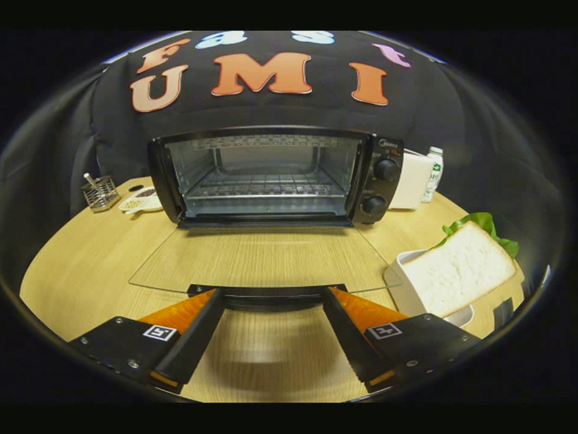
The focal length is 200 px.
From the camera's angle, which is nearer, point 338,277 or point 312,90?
point 338,277

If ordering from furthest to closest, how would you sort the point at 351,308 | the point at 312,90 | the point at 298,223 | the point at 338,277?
the point at 312,90
the point at 298,223
the point at 338,277
the point at 351,308

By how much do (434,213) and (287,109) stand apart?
25.28 inches

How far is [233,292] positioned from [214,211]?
0.201 meters

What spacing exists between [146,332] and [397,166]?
0.334 metres

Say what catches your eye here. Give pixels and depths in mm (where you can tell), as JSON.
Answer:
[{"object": "wooden table", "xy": [81, 265]}, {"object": "white bottle", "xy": [435, 171]}, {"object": "white box", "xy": [410, 180], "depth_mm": 366}, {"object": "wire rack", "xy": [263, 188]}, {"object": "black toaster oven", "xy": [382, 180], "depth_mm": 271}, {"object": "white dish", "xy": [397, 284], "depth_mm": 204}]

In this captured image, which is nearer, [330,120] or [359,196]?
[359,196]

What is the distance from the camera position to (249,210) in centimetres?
33.5

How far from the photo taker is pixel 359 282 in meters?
0.247

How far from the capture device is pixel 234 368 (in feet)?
0.439

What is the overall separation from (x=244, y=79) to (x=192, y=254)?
729 millimetres

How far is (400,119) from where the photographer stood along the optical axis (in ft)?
2.147

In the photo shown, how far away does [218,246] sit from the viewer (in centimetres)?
29.6

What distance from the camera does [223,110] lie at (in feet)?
2.119

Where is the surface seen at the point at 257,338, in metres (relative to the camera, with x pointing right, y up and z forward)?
(-0.030, -0.146, 0.170)

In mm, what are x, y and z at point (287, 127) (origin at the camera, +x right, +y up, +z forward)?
(0, 130, 228)

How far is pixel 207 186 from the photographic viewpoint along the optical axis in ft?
1.225

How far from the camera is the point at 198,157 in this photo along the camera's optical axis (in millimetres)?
341
